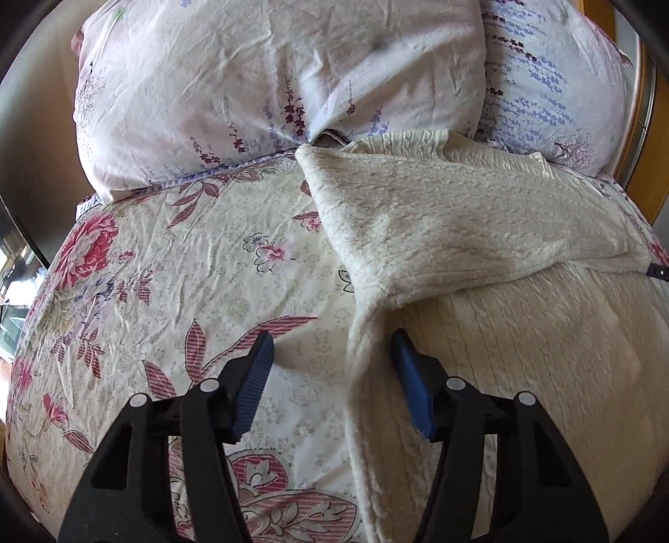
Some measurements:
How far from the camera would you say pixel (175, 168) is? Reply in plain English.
Close to 220 mm.
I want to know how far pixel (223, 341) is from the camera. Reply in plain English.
127 mm from the camera.
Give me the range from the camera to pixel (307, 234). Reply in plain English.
Roughly 173 mm from the viewpoint.
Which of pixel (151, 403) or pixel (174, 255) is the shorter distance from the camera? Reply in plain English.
Pixel (151, 403), by the look of it.
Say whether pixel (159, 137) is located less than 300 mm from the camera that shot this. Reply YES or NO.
YES.
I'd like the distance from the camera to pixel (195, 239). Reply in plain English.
The camera is 179 mm from pixel (195, 239).
